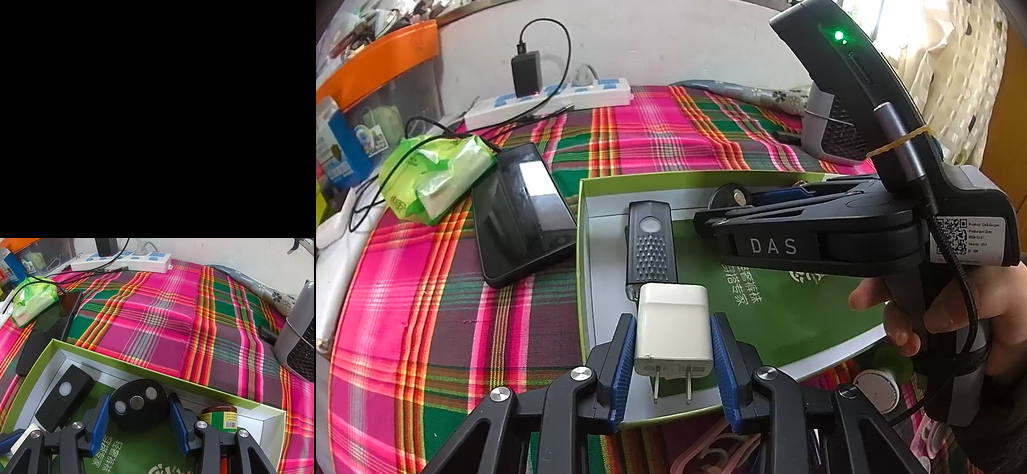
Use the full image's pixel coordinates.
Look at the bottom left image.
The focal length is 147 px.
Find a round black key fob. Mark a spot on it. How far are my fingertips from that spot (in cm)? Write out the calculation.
Where the fingertips would meet: at (139, 400), depth ~ 12.9 cm
Round black key fob: at (137, 405), depth ~ 10.6 cm
Ahead = object depth - fingertip depth = 10.6 - 12.9 = -2.3 cm
Right of the fingertips ~ -0.1 cm
Down from the fingertips ~ -0.3 cm
Distance = sqrt(ahead**2 + right**2 + down**2) = sqrt((-2.3)**2 + (-0.1)**2 + (-0.3)**2) = 2.3 cm
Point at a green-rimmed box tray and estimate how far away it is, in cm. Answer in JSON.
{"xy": [100, 357], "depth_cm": 11.9}
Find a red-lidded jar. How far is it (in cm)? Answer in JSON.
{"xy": [220, 419], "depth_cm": 8.4}
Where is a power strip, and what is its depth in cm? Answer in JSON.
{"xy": [122, 262], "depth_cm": 26.4}
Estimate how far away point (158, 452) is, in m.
0.102
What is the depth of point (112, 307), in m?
0.197
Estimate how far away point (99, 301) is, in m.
0.208
